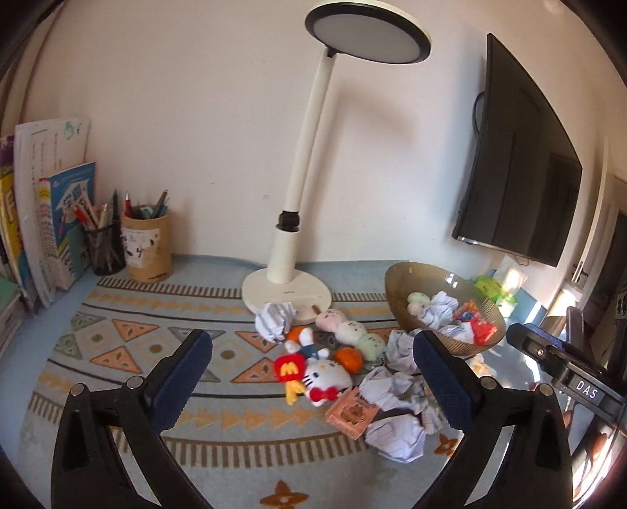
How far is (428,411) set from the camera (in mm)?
228

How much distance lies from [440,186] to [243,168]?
17.80 inches

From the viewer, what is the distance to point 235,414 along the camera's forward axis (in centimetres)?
21.2

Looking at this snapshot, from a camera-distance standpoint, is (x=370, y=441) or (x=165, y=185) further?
(x=165, y=185)

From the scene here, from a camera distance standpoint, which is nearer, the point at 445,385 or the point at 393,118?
the point at 445,385

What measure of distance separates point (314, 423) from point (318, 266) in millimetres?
350

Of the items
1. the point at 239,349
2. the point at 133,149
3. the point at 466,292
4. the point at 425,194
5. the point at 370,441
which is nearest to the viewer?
the point at 370,441

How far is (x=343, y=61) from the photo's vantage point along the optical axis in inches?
13.32

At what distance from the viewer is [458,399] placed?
61 mm

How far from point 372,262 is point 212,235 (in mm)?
364

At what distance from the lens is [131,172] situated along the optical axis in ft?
1.132

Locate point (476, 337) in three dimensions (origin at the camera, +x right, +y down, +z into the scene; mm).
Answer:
(296, 136, 341)

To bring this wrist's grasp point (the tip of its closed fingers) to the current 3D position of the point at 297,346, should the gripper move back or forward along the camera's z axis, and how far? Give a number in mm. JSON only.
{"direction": "forward", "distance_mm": 148}

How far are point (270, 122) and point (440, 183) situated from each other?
41.4cm

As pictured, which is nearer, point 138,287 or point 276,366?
point 276,366

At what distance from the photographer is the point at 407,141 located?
17.33 inches

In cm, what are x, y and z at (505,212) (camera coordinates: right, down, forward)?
(50.4, -12.6, 46.5)

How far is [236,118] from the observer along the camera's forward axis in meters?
0.357

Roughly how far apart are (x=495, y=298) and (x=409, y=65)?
1.994 feet

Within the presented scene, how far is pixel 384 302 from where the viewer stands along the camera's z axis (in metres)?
0.475

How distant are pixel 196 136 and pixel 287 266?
29.2 centimetres

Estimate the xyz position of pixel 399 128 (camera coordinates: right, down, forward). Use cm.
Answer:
(18.5, -27.7, 42.4)

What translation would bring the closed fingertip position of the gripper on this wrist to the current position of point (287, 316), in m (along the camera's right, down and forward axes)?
(-0.031, 0.040, 0.193)

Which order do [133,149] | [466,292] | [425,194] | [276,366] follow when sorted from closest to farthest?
[276,366] < [133,149] < [466,292] < [425,194]

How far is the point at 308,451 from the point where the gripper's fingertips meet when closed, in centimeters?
16.9

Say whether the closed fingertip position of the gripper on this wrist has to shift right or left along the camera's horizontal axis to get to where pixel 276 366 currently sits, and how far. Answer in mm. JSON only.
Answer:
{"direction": "left", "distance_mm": 40}

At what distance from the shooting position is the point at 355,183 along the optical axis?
0.465 m
